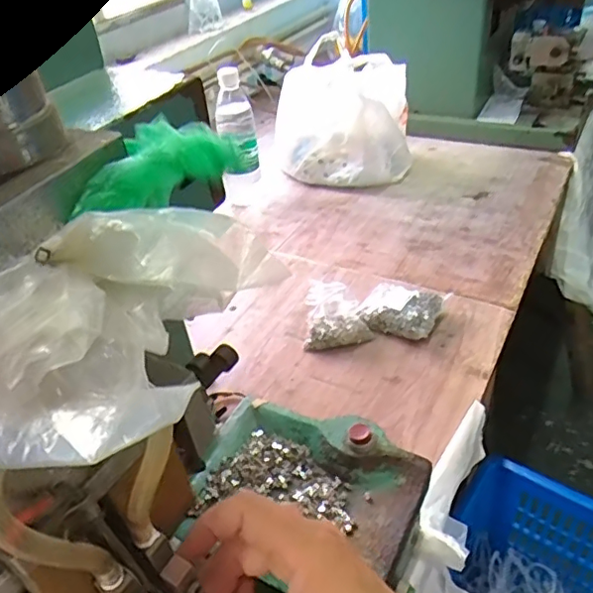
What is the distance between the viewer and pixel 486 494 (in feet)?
3.28

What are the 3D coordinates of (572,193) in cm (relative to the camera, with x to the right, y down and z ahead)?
(49.7, -18.5, 100.5)

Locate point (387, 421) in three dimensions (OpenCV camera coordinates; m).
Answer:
(0.097, 0.134, 0.596)

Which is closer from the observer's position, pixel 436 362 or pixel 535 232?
pixel 436 362

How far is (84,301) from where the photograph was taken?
0.431 ft

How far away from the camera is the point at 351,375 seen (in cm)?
65.7

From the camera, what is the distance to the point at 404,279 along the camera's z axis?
2.570 ft

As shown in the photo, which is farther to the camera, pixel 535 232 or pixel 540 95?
pixel 540 95

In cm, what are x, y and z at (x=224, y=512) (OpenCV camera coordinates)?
(-3.3, 10.0, 26.0)

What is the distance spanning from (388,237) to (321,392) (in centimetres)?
32.4

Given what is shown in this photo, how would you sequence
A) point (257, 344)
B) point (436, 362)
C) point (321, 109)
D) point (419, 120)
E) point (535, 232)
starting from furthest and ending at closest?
1. point (419, 120)
2. point (321, 109)
3. point (535, 232)
4. point (257, 344)
5. point (436, 362)

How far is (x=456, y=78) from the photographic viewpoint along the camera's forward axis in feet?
3.41

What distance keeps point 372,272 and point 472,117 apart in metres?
0.49

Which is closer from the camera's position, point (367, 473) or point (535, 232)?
point (367, 473)

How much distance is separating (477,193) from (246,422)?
0.63 meters

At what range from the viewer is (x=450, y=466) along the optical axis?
547 millimetres

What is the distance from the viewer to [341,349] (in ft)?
2.25

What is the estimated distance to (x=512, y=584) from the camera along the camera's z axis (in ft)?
3.37

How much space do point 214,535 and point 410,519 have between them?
23.0cm

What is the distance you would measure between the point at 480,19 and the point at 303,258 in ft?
1.61

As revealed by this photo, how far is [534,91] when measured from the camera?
1034 millimetres

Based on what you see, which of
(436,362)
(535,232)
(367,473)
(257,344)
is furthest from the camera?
(535,232)
